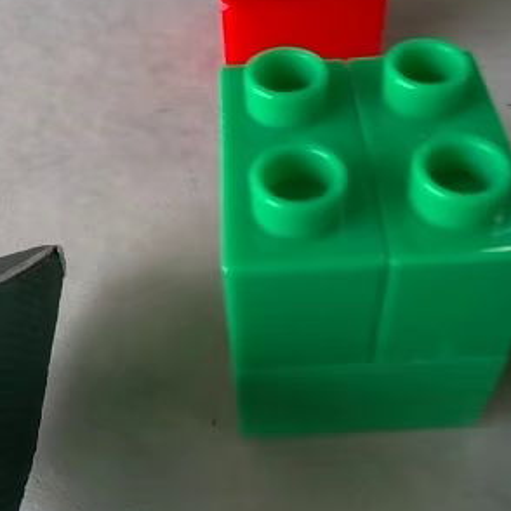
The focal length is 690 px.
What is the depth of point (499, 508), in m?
0.084
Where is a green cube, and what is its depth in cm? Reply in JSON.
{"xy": [388, 249], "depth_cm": 6.8}
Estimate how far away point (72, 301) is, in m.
0.107
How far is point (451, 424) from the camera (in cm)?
9.0
